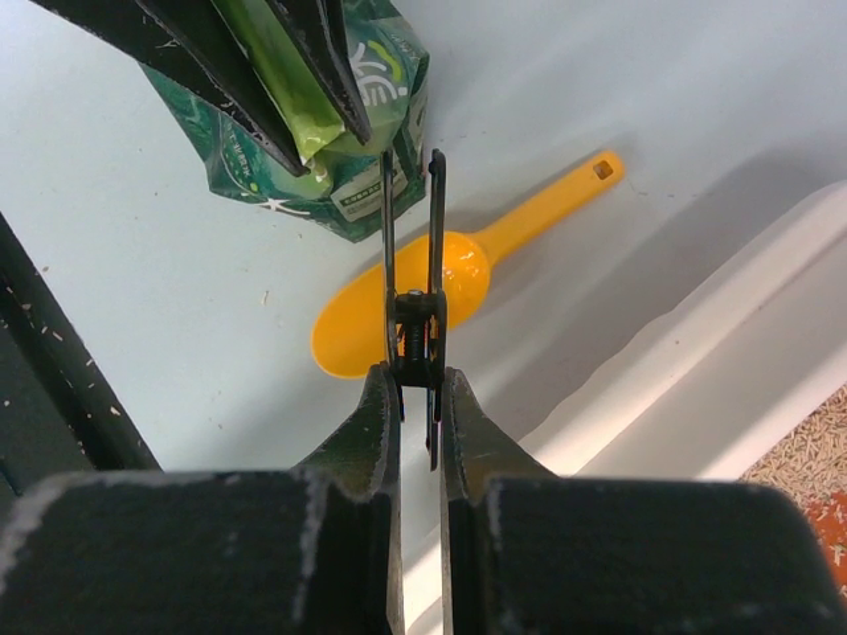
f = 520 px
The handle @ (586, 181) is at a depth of 33.2 cm.
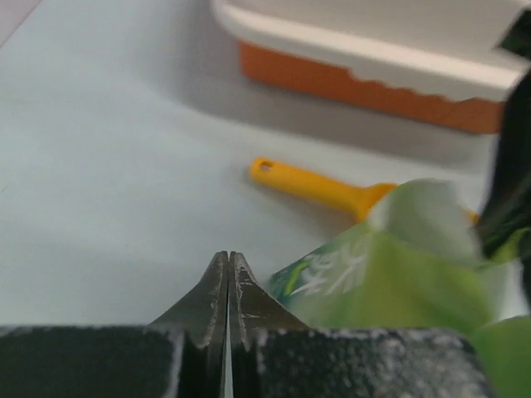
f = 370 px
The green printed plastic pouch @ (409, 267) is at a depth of 15.9 cm.
